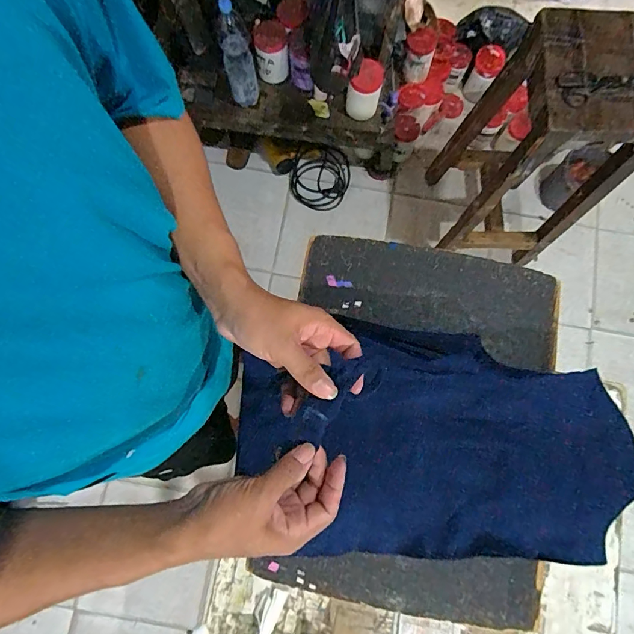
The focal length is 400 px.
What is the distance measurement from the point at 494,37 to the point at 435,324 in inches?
57.35

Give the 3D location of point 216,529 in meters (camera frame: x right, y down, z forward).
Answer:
(-0.079, 0.166, 0.310)

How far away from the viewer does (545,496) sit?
0.580 metres

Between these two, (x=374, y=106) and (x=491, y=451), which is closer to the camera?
(x=491, y=451)

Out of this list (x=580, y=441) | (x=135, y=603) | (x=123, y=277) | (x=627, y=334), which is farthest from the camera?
(x=627, y=334)

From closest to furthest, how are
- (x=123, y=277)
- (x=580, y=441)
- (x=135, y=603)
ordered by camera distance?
(x=123, y=277)
(x=580, y=441)
(x=135, y=603)

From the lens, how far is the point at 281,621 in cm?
60.0

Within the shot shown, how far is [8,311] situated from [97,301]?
2.27 inches

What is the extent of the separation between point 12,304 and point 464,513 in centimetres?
60.7

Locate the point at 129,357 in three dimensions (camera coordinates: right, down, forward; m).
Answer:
(-0.146, 0.032, 0.308)

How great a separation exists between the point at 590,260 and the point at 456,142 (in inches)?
30.30

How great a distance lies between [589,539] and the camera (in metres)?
0.560

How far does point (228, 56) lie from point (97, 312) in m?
1.135

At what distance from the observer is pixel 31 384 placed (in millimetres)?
239

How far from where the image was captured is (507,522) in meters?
0.576

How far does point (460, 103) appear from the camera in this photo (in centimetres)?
163.1

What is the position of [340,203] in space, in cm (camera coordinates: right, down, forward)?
(9.2, -45.3, 157.5)

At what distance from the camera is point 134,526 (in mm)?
318

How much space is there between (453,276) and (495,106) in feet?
2.222

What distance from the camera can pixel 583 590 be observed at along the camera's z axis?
0.605 m

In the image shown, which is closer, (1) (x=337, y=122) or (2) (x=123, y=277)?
(2) (x=123, y=277)

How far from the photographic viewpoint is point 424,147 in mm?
1621

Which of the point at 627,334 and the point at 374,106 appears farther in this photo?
the point at 627,334
